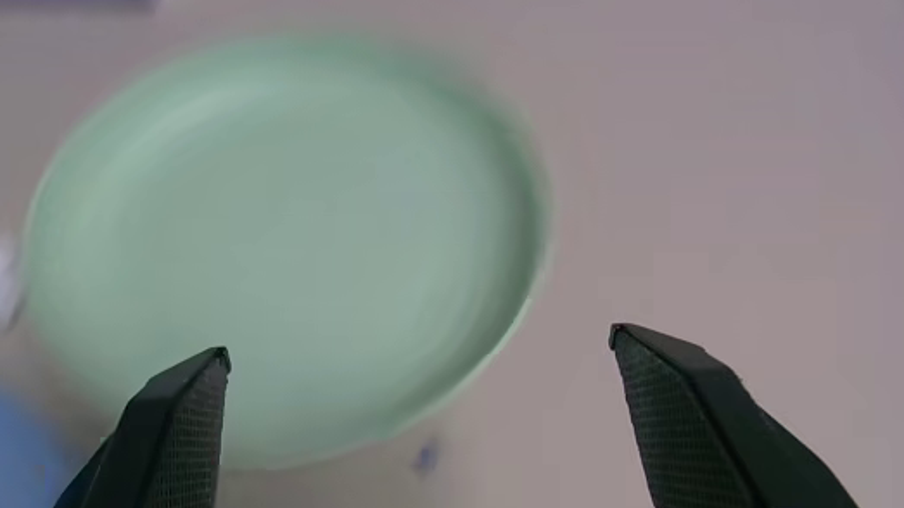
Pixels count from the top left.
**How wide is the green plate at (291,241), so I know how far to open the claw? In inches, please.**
7.4 in

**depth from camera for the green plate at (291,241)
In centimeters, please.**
26.3 cm

